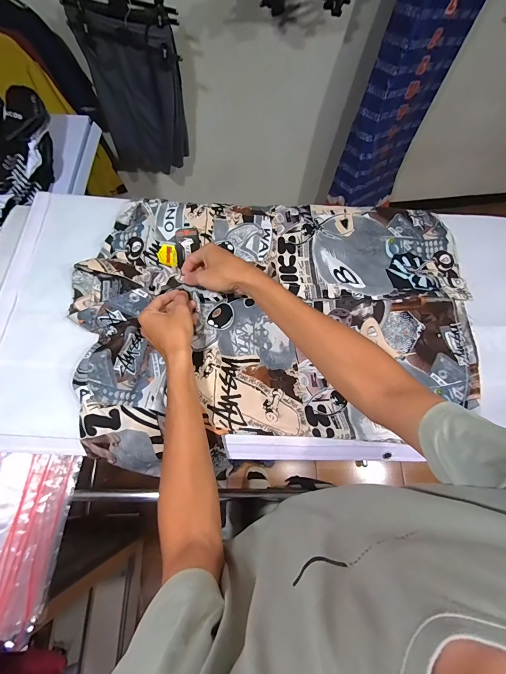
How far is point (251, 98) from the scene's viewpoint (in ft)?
4.430

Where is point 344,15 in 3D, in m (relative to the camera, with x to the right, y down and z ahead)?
(0.337, -1.188, 1.166)

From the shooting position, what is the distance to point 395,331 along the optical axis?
22.13 inches

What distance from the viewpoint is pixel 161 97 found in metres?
1.104

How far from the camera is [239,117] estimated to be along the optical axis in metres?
1.402

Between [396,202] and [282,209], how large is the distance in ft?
6.295

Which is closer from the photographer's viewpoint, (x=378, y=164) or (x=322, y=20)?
(x=322, y=20)

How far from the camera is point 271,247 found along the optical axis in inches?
23.99

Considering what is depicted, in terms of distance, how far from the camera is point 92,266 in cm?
55.9

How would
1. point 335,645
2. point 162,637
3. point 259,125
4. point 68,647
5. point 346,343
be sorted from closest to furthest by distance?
point 335,645, point 162,637, point 346,343, point 68,647, point 259,125

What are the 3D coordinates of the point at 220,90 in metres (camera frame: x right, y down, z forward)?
(-0.135, -1.033, 1.323)

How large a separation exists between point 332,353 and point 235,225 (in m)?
0.348

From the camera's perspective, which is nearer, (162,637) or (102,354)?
(162,637)

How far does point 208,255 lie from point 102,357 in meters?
0.231

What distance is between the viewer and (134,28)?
93.9 centimetres

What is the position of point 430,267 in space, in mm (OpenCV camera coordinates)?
(342, -134, 606)

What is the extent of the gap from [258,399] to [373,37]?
61.47 inches

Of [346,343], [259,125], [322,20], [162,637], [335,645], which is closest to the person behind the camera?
[335,645]

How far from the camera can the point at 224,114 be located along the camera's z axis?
1.390 m

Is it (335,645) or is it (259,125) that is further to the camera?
(259,125)

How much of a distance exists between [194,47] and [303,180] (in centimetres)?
70.4

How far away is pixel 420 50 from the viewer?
110.3cm

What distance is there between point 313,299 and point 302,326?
17.0 centimetres
